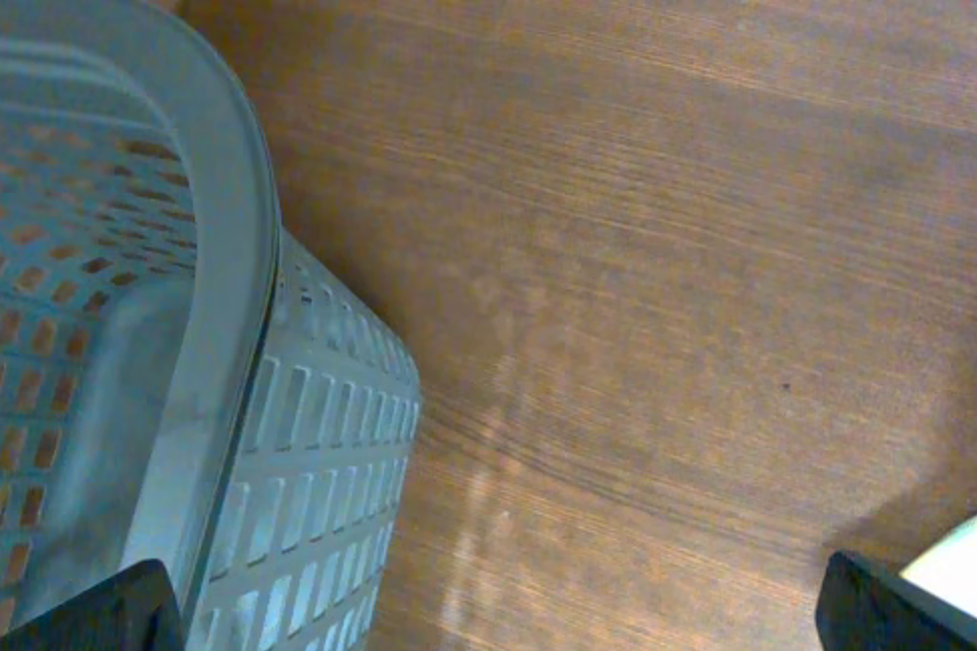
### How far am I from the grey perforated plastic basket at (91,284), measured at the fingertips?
42.3 centimetres

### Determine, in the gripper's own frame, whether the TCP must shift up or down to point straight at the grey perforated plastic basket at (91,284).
down

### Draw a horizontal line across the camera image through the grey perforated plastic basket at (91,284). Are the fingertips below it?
yes

